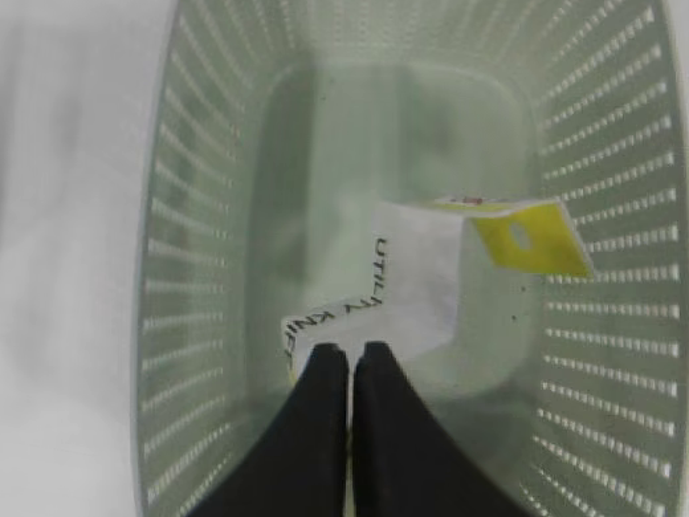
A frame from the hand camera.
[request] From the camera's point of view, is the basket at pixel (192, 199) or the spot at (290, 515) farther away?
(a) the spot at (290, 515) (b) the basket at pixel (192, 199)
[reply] (b)
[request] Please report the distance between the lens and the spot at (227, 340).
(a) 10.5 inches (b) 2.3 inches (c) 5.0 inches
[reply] (a)
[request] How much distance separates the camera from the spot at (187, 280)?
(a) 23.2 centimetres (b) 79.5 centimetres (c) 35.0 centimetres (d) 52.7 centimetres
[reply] (a)
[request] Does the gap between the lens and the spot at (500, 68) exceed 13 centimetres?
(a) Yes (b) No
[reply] (a)
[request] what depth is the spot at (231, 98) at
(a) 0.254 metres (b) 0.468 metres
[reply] (a)
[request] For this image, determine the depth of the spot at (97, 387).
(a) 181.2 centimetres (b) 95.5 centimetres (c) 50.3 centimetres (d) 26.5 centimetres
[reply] (d)
